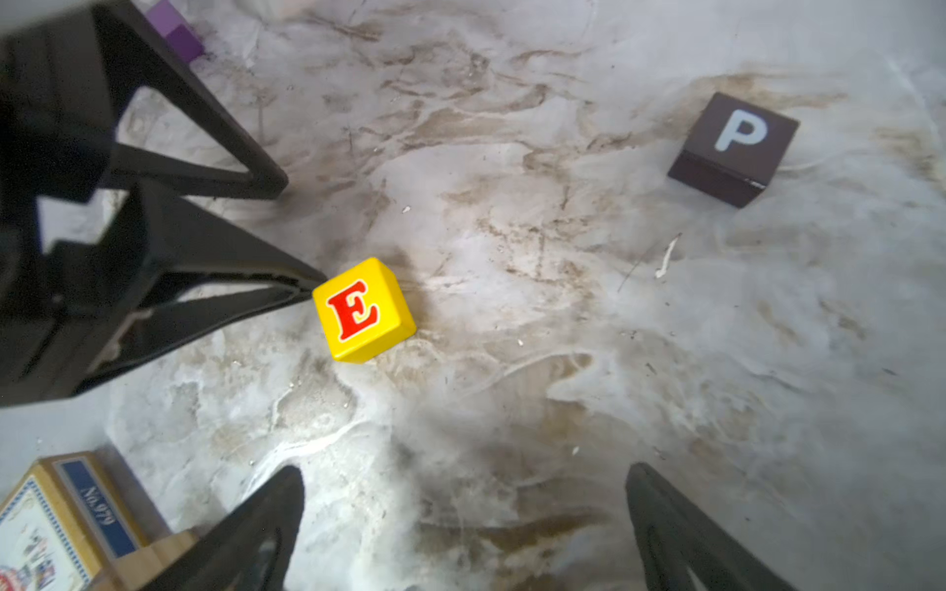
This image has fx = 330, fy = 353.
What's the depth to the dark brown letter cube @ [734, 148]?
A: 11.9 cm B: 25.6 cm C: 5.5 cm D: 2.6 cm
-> A
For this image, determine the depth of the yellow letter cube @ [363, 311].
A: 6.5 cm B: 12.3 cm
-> B
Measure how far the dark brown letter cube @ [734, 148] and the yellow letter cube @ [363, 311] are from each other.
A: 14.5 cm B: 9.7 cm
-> A
